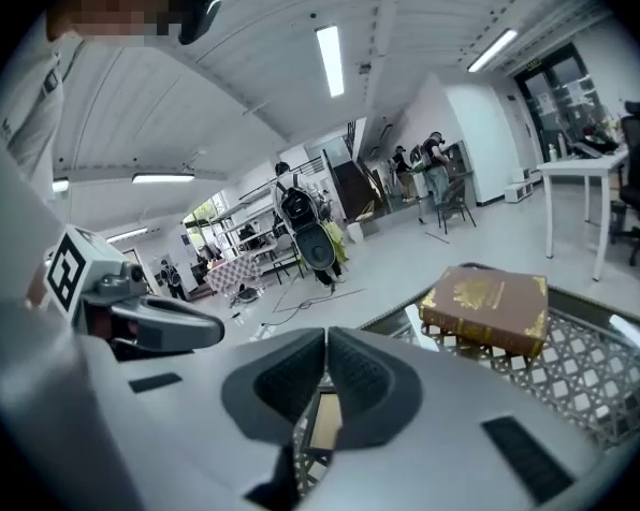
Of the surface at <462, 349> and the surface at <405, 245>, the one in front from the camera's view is the surface at <462, 349>.
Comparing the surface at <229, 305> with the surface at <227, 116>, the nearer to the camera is the surface at <227, 116>.
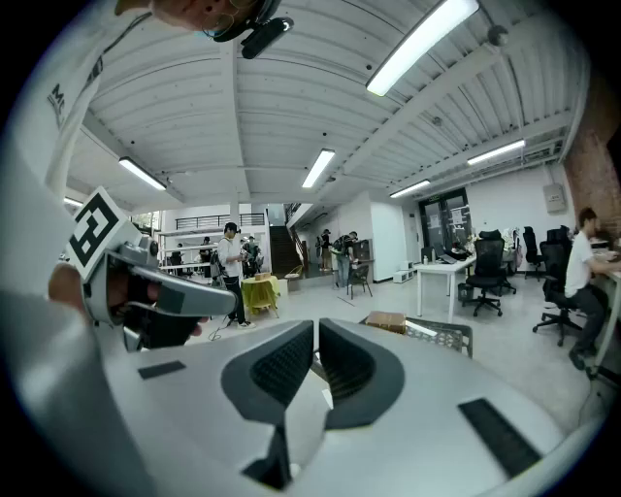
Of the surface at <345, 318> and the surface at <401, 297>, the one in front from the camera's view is the surface at <345, 318>.
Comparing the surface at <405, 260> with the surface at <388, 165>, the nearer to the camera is the surface at <388, 165>.
